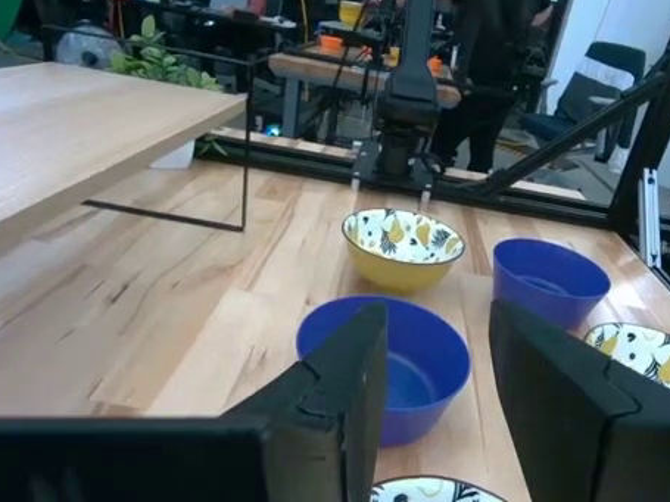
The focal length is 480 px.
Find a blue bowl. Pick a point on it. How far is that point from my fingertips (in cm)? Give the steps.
Where the fingertips would meet: pixel (443, 325), depth ≈ 11.0 cm
Blue bowl: pixel (558, 296), depth ≈ 45.3 cm
Ahead = object depth - fingertip depth = 45.3 - 11.0 = 34.3 cm
Right of the fingertips ≈ 14.2 cm
Down from the fingertips ≈ 3.3 cm
Distance = sqrt(ahead^2 + right^2 + down^2) = sqrt(34.3^2 + 14.2^2 + 3.3^2) = 37.3 cm
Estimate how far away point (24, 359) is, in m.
0.326
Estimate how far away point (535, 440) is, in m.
0.082
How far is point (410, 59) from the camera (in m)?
0.675
